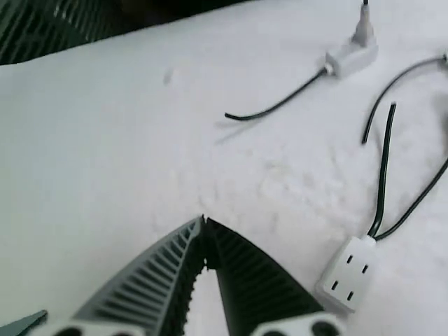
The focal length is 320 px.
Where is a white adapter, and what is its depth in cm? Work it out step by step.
Pixel: (343, 285)
Endpoints: (332, 303), (371, 238)
Span in the image = sqrt((371 - 332)^2 + (303 - 238)^2) = 76 px
True span ≈ 5.7 cm
Distance = focal length * true span / span in the image = 320 * 5.7 / 76 = 24.0 cm
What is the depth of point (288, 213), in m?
0.26
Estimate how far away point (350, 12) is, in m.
0.34
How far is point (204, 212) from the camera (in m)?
0.28
